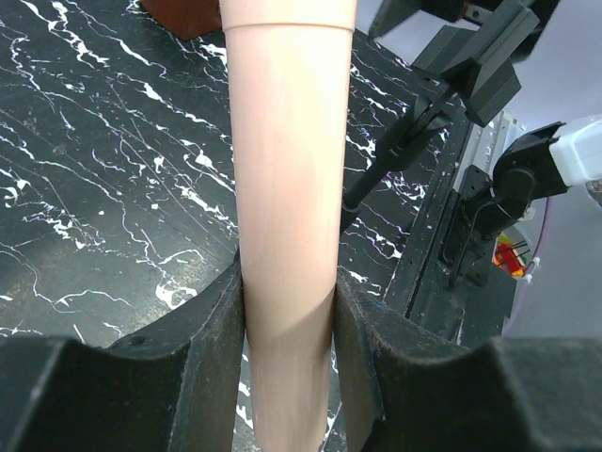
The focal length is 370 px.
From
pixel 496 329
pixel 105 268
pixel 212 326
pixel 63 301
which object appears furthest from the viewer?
pixel 496 329

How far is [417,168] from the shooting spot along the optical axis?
533 millimetres

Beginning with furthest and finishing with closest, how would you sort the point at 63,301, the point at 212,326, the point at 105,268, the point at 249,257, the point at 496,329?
the point at 496,329, the point at 105,268, the point at 63,301, the point at 249,257, the point at 212,326

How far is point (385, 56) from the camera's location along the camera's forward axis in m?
0.642

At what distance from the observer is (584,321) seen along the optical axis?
507 millimetres

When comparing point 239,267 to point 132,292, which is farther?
point 132,292

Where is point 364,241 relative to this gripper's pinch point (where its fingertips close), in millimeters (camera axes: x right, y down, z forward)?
(86, -3, 290)

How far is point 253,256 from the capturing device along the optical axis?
11.3cm

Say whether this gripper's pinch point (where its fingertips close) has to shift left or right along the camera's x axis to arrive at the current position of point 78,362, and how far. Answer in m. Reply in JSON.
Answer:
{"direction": "left", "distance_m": 0.021}

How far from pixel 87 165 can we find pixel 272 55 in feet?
1.128

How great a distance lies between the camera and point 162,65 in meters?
0.460

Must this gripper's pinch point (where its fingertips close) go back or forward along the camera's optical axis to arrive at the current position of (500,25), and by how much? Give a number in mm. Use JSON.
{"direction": "forward", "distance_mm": 19}

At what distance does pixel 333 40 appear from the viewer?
9.1 centimetres

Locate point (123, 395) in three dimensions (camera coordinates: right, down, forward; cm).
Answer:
(-2.2, 2.2, 4.8)

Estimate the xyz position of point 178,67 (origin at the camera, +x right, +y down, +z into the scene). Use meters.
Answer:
(-0.148, -0.206, 0.467)

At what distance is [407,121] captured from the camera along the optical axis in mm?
190

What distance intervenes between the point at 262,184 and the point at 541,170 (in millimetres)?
414

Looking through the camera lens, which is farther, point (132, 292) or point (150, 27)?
point (150, 27)

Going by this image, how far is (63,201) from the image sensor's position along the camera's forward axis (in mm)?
342

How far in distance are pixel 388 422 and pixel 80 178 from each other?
1.241 feet

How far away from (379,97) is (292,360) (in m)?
0.540

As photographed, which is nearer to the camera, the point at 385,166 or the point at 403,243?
the point at 385,166

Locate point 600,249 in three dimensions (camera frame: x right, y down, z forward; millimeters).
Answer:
(503, 33, 598)

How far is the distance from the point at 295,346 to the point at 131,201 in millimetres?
301

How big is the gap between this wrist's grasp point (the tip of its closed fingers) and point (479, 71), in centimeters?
13.1

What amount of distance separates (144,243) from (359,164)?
292 mm

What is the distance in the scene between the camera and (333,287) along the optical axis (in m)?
0.124
